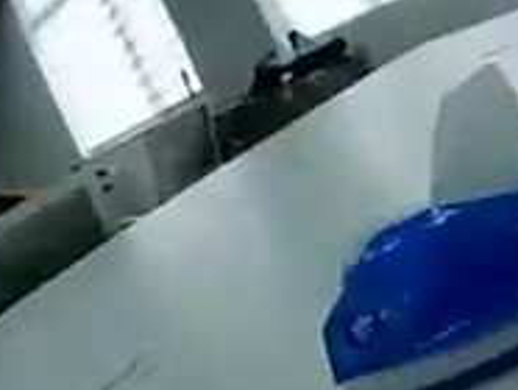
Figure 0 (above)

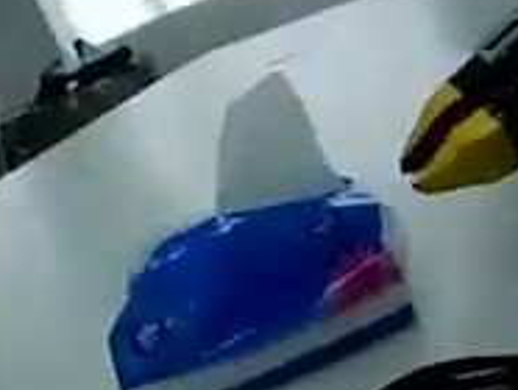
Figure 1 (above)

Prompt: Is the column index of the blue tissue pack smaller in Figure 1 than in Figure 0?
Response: yes

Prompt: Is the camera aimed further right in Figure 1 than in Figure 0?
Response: yes

